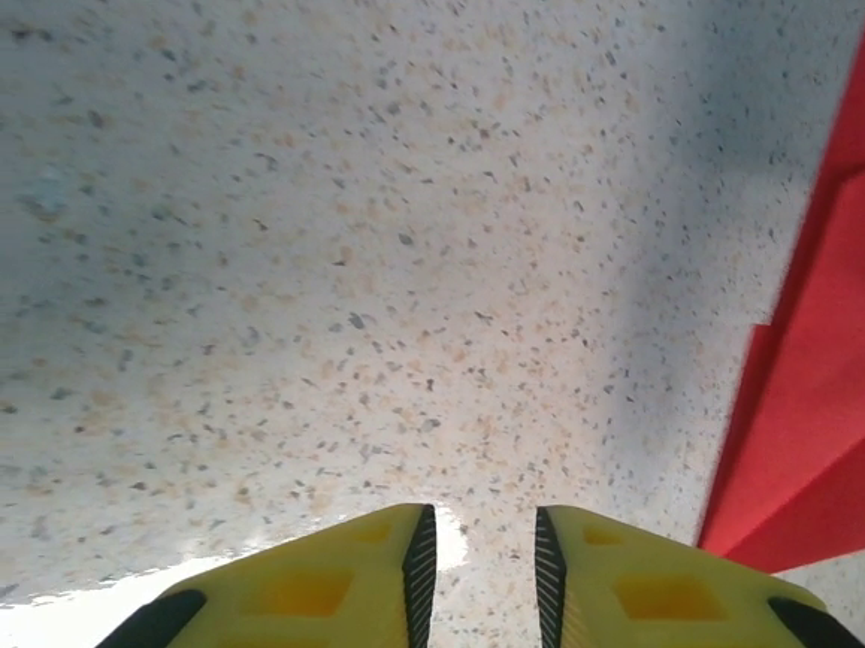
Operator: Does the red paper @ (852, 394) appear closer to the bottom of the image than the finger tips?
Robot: no
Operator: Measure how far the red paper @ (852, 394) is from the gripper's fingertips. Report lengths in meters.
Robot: 0.124
